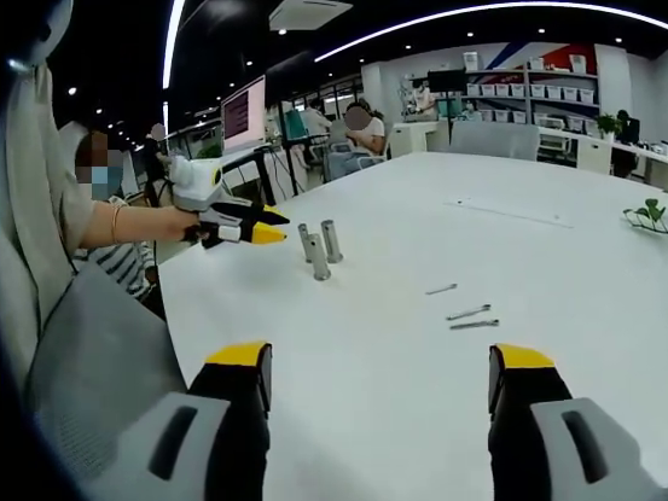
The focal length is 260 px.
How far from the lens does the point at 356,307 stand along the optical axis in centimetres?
29.9

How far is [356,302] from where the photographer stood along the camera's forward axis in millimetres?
307

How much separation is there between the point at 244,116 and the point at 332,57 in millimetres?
5984

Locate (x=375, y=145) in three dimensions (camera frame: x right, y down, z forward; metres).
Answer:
(0.370, -0.991, 2.240)

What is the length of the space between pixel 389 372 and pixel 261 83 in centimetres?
88.2

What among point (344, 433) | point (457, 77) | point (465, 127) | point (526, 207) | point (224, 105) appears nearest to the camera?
point (344, 433)

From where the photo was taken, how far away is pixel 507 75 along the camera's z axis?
10.700 ft

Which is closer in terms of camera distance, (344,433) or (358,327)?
(344,433)

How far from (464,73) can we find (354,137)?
7.905ft

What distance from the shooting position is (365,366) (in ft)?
0.727

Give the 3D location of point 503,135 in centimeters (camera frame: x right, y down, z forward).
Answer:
(71.5, -49.5, 83.9)

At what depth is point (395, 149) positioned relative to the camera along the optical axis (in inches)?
127.86

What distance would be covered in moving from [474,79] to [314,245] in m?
5.747

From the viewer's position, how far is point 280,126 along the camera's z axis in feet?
6.163

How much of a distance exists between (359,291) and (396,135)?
3.365 m

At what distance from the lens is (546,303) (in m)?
0.212

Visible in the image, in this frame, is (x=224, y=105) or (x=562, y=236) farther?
(x=224, y=105)

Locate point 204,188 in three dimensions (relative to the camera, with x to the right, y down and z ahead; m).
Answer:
(-0.182, -0.082, 0.315)

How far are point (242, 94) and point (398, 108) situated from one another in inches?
209.65

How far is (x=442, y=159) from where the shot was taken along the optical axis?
92.7 cm

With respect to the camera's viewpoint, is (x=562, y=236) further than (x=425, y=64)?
No

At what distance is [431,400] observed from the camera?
17.3 centimetres

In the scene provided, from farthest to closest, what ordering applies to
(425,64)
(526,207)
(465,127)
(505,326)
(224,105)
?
(425,64) → (465,127) → (224,105) → (526,207) → (505,326)
